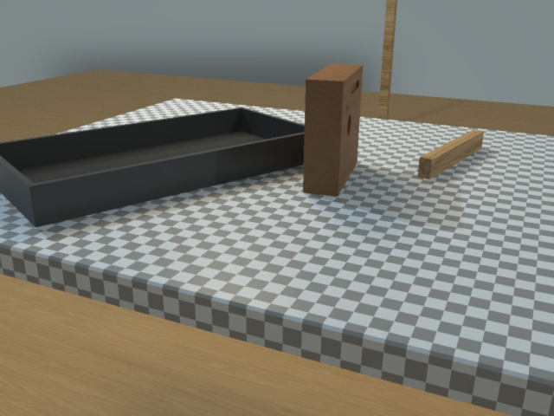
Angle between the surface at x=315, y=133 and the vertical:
0°
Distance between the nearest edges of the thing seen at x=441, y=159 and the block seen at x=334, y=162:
7.4 centimetres
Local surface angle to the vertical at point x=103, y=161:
90°
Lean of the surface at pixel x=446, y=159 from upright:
0°
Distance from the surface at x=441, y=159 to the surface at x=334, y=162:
15.1 centimetres
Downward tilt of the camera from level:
21°
